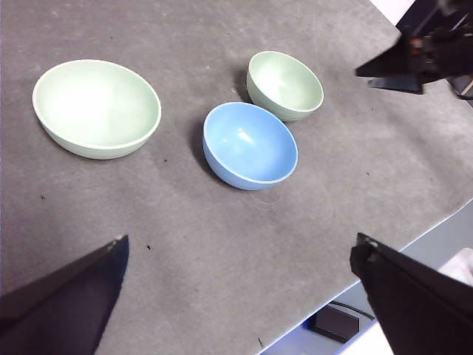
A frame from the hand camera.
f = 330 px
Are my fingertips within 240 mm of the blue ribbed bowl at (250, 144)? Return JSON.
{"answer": false}
